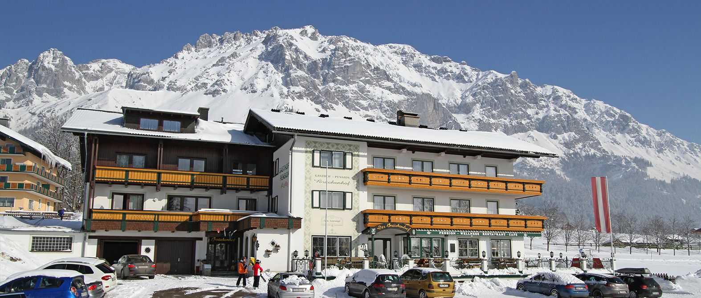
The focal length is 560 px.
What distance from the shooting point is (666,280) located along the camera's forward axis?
1545 inches

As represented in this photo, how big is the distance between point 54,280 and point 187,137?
2343 centimetres

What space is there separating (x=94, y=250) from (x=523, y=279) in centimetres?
3015

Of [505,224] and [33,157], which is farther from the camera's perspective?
[33,157]

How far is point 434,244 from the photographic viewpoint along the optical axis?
1770 inches

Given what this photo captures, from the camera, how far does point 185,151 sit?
45344mm

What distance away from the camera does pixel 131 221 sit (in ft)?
135

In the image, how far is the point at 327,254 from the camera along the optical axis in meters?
41.5

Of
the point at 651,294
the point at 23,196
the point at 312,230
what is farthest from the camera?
the point at 23,196

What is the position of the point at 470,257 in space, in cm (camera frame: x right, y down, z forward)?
(982, 887, 4569)

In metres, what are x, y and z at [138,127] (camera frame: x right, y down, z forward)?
(-17.07, -1.74, 44.75)

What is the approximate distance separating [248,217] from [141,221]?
839 centimetres

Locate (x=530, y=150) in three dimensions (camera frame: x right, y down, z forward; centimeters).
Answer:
(1575, 10, 4875)

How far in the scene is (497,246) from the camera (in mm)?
47094

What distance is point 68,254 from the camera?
1582 inches

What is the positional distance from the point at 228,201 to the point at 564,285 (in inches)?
1061

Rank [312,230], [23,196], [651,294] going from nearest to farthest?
[651,294] < [312,230] < [23,196]

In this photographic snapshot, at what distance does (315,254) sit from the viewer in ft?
134

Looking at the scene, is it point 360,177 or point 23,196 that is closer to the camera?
point 360,177

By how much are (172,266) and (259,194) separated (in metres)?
9.07

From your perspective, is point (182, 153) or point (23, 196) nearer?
point (182, 153)

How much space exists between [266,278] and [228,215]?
7252 mm

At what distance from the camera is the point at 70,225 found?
145ft
